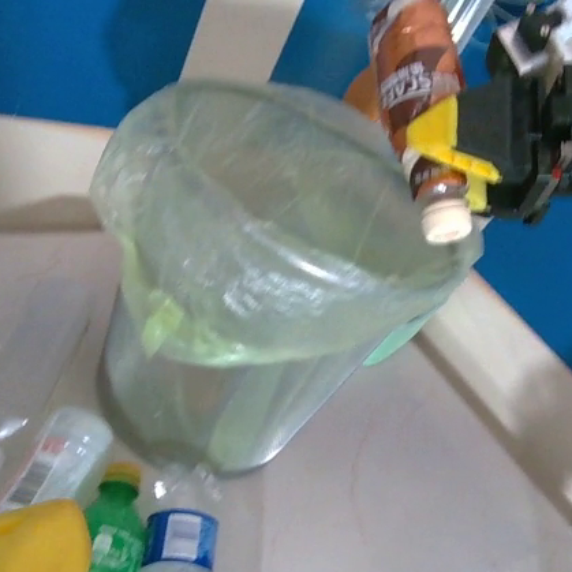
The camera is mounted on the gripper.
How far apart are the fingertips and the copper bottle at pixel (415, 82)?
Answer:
roughly 13 in
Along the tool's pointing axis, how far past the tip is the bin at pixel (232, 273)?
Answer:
roughly 9 in
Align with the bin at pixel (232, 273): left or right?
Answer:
left
